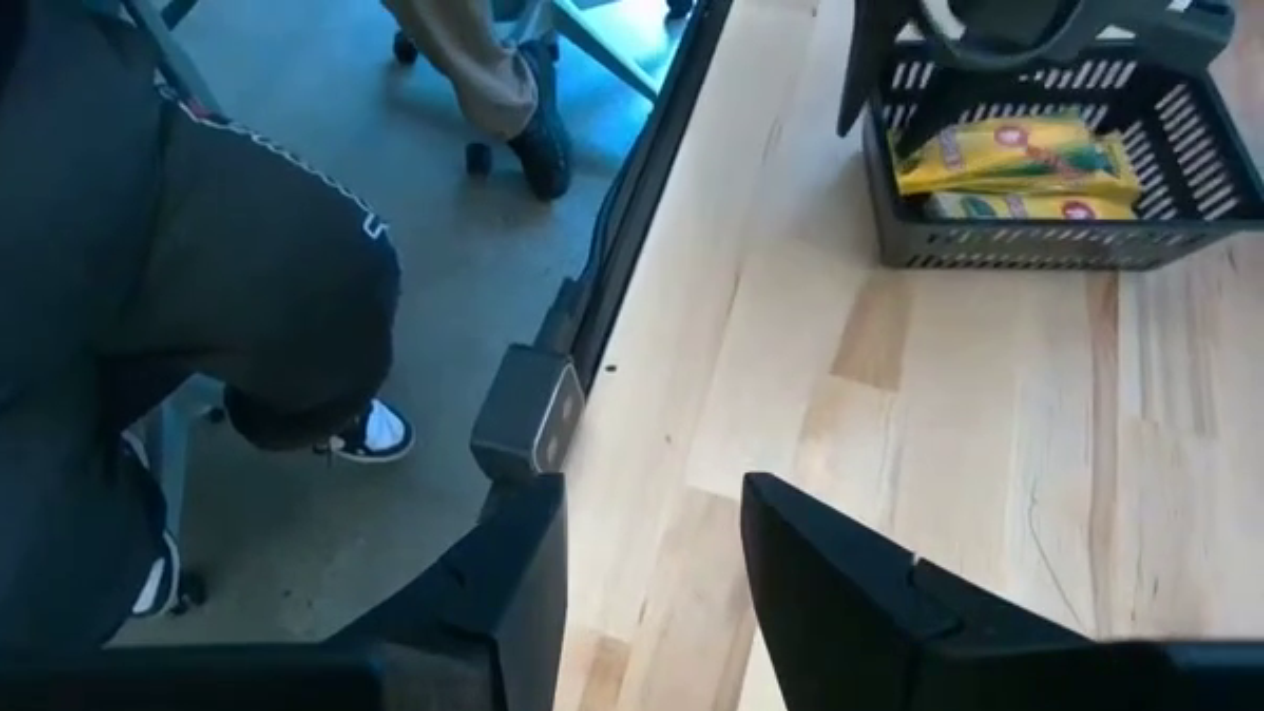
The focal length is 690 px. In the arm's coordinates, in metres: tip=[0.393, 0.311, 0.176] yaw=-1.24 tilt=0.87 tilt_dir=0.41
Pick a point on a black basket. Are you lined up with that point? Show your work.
Black basket: at (1201, 203)
Going straight down, the gripper lands at: (676, 647)
Error right in the picture ≈ 0.244 m
Error up in the picture ≈ 0.180 m
Picture right, in the arm's axes = (cos(yaw), sin(yaw)) = (cos(-1.24), sin(-1.24)) = (0.325, -0.946)
Picture up, in the arm's axes = (-sin(yaw), cos(yaw)) = (0.946, 0.325)
Move = error right × picture right + error up × picture up = 0.244 × (0.325, -0.946) + 0.180 × (0.946, 0.325) = (0.250, -0.172) m
Target = tip + move = (0.393, 0.311) + (0.250, -0.172) = (0.643, 0.139) m
Length of the move = √(0.250² + (-0.172)²) = 0.303 m
Lined up (within 0.02 m)? 0.303 ≥ 0.02, so no
